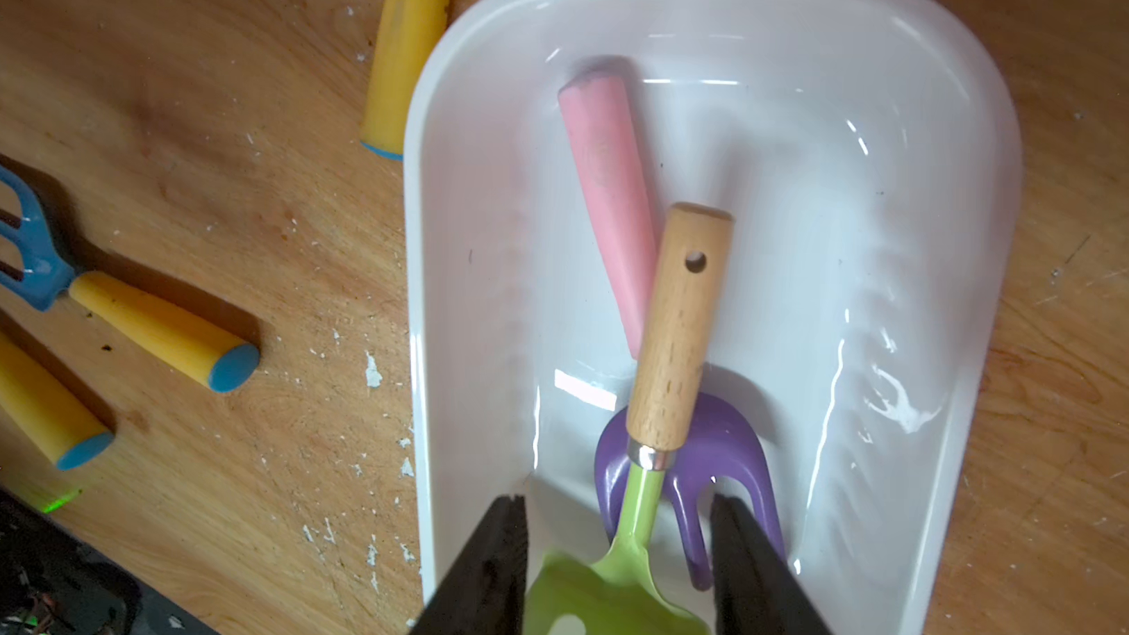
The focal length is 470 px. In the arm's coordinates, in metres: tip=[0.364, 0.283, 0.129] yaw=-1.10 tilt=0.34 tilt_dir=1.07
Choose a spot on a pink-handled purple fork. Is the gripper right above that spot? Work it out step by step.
Pink-handled purple fork: pixel (610, 194)
Spot straight below the gripper: (671, 390)
Gap right in the picture ≈ -0.026 m
Gap up in the picture ≈ 0.059 m
Picture right, in the arm's axes = (cos(yaw), sin(yaw)) = (cos(-1.10), sin(-1.10)) = (0.454, -0.891)
Picture up, in the arm's axes = (-sin(yaw), cos(yaw)) = (0.891, 0.454)
Move = gap right × picture right + gap up × picture up = -0.026 × (0.454, -0.891) + 0.059 × (0.891, 0.454) = (0.041, 0.050) m
Target = tip + move = (0.364, 0.283) + (0.041, 0.050) = (0.405, 0.333) m
Distance to move = √(0.041² + 0.050²) = 0.065 m
Lined up (within 0.02 m)? 0.065 ≥ 0.02, so no
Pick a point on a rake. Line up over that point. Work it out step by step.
Rake: pixel (679, 323)
Spot straight below the gripper: (671, 390)
Gap right in the picture ≈ 0.002 m
Gap up in the picture ≈ 0.021 m
Picture right, in the arm's axes = (cos(yaw), sin(yaw)) = (cos(-1.10), sin(-1.10)) = (0.454, -0.891)
Picture up, in the arm's axes = (-sin(yaw), cos(yaw)) = (0.891, 0.454)
Move = gap right × picture right + gap up × picture up = 0.002 × (0.454, -0.891) + 0.021 × (0.891, 0.454) = (0.020, 0.008) m
Target = tip + move = (0.364, 0.283) + (0.020, 0.008) = (0.384, 0.291) m
Distance to move = √(0.020² + 0.008²) = 0.022 m
Lined up before the move (within 0.02 m)? 0.022 ≥ 0.02, so no
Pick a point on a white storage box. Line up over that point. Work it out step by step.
White storage box: pixel (438, 216)
Spot straight below the gripper: (671, 390)
Gap right in the picture ≈ -0.079 m
Gap up in the picture ≈ 0.052 m
Picture right, in the arm's axes = (cos(yaw), sin(yaw)) = (cos(-1.10), sin(-1.10)) = (0.454, -0.891)
Picture up, in the arm's axes = (-sin(yaw), cos(yaw)) = (0.891, 0.454)
Move = gap right × picture right + gap up × picture up = -0.079 × (0.454, -0.891) + 0.052 × (0.891, 0.454) = (0.010, 0.094) m
Target = tip + move = (0.364, 0.283) + (0.010, 0.094) = (0.374, 0.377) m
Distance to move = √(0.010² + 0.094²) = 0.095 m
Lined up before the move (within 0.02 m)? 0.095 ≥ 0.02, so no
